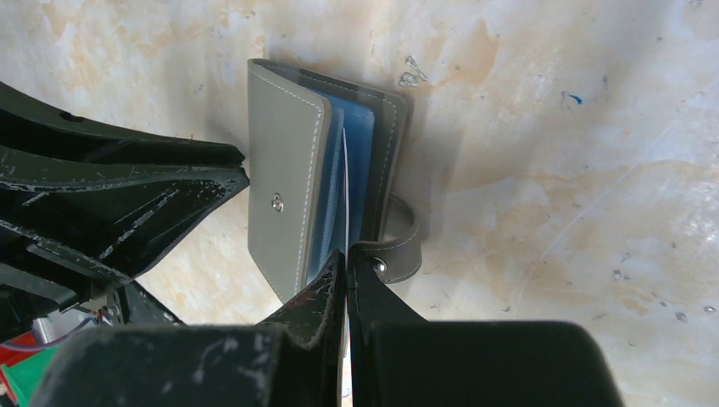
Operator: Is the camera closer to the point at <147, 318> than to the point at <530, 79>? Reply YES or NO.
Robot: NO
Operator: Is the camera closer to the point at <203, 310> than to the point at <619, 269>? Reply YES or NO.
Robot: NO
Operator: Is the camera closer to the point at <561, 52> than to the point at <534, 264>? Reply YES or NO.
Robot: YES
